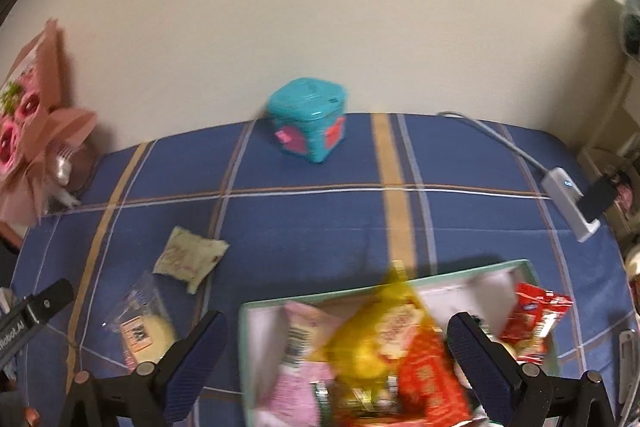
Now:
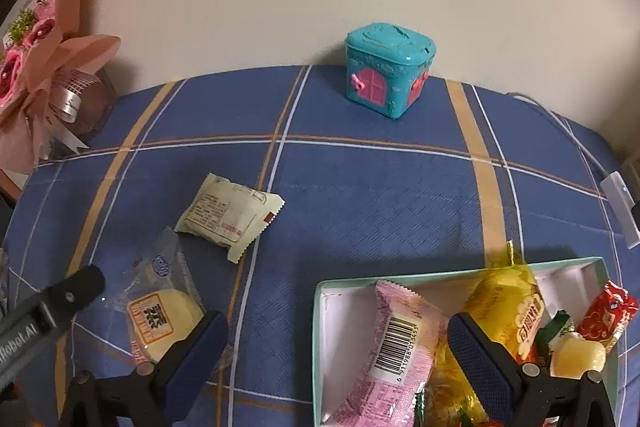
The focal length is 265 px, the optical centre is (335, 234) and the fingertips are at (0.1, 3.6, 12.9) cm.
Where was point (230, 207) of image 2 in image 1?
[188, 253]
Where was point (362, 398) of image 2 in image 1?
[275, 386]
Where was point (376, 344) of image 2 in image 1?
[283, 347]
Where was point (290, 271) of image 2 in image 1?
[232, 298]
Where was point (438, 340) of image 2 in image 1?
[331, 343]
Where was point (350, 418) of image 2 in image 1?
[268, 402]
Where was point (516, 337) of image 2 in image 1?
[377, 340]
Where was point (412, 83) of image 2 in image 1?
[325, 132]
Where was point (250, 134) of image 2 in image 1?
[204, 191]
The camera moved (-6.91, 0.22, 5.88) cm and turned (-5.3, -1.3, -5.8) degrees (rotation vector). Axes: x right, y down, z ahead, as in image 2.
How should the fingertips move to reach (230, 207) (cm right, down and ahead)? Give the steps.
Match in image 1: (188, 253)
Lens distortion: too large to triangulate
Estimated depth ~ 19.7 cm
Right of the camera ~ -8.2 cm
Down from the camera ~ -2.1 cm
Offset = (right, down, depth) - fingertips = (-8.2, -2.1, 19.7) - (0.1, 3.6, 12.9) = (-8.3, -5.7, 6.8) cm
If I closed now, would that point be between the fingertips? no
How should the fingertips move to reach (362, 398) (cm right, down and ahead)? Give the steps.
Match in image 1: (275, 386)
Lens distortion: too large to triangulate
Estimated depth ~ 13.0 cm
Right of the camera ~ 1.6 cm
Down from the camera ~ 9.4 cm
Offset = (right, down, depth) - fingertips = (1.6, 9.4, 13.0) - (0.1, 3.6, 12.9) = (1.5, 5.8, 0.1) cm
If I closed now, would that point be between the fingertips? no
